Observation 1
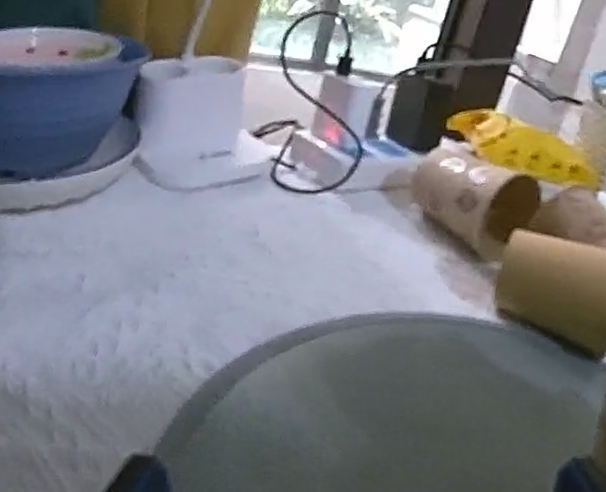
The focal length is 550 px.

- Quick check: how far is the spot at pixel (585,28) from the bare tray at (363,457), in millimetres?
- about 2354 millimeters
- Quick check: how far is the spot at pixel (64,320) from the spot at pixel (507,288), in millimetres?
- about 244 millimeters
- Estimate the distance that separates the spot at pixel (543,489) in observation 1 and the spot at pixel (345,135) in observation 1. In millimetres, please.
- about 319 millimeters
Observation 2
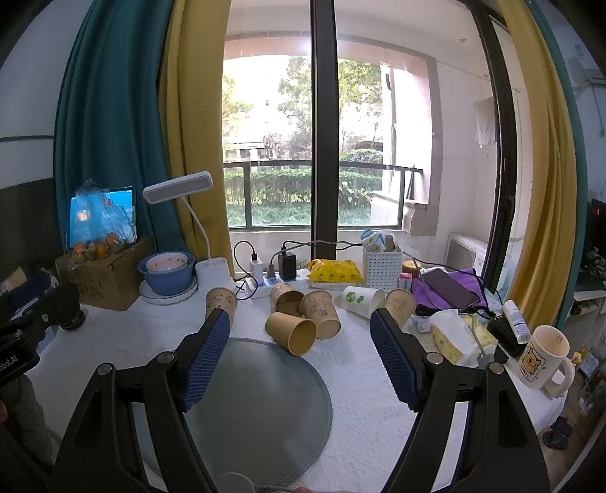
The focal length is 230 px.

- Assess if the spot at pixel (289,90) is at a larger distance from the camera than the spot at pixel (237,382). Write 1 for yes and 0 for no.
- 1
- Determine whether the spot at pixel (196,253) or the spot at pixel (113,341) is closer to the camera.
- the spot at pixel (113,341)
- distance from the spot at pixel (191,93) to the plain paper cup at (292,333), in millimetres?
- about 578 millimeters
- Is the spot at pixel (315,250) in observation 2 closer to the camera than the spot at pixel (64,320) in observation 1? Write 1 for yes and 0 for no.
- 0
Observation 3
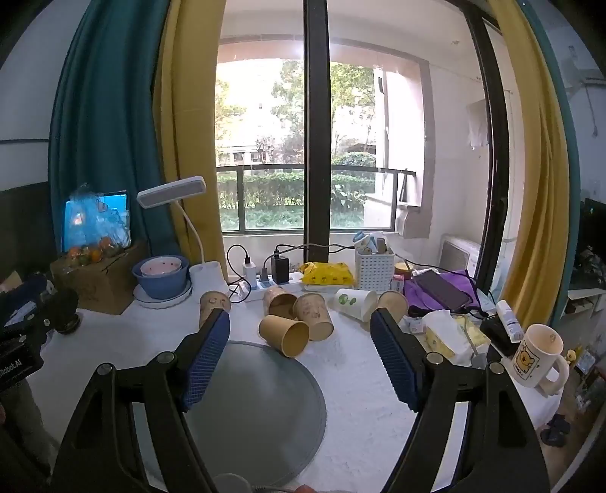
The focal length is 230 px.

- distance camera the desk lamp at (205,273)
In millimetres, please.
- about 588 millimeters
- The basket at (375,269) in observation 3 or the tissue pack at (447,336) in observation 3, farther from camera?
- the basket
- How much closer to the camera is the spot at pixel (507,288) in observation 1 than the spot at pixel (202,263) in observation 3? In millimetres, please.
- 297 millimeters
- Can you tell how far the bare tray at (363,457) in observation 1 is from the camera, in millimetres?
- about 203 millimeters
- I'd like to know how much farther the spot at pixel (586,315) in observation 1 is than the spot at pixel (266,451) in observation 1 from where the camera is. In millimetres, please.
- about 83 millimeters
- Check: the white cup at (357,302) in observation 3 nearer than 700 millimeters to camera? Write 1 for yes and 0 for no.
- 1
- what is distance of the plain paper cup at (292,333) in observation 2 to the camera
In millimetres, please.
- about 398 millimeters
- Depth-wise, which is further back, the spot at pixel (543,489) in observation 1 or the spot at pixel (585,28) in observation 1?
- the spot at pixel (585,28) in observation 1
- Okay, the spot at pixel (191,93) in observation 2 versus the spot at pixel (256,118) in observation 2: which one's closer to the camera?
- the spot at pixel (191,93) in observation 2
